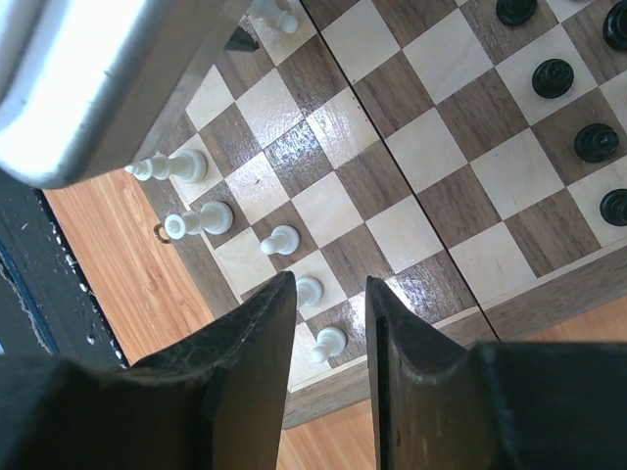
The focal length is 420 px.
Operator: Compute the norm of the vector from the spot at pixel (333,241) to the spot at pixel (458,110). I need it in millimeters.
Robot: Approx. 88 millimeters
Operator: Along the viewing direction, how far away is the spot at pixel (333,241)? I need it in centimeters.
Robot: Approx. 22.1 centimeters
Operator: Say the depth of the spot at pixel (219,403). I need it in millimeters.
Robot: Approx. 66 millimeters
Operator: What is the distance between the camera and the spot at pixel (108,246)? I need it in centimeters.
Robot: Approx. 32.0 centimeters
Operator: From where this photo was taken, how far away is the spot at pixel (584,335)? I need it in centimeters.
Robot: Approx. 20.3 centimeters
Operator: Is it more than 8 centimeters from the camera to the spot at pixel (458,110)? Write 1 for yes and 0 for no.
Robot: 1
